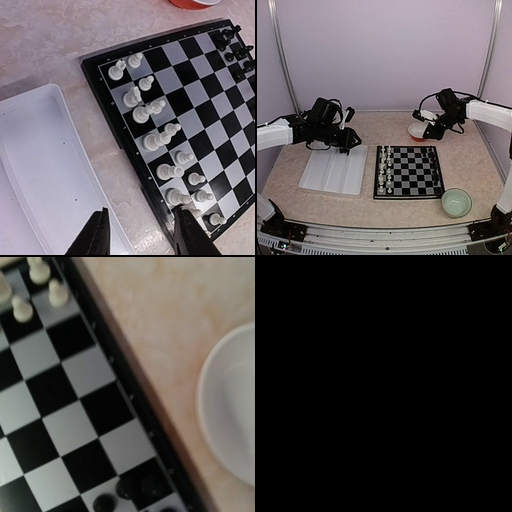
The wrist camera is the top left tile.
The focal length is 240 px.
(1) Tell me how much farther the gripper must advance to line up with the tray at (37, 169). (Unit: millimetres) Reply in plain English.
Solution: Ignoring sideways offset, the tray at (37, 169) is ahead of the fingertips along the gripper's pointing direction by 116 mm.
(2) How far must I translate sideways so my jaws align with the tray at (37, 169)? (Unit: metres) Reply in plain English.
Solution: Measured sideways from the fingers, the position of the tray at (37, 169) is 0.110 m left.
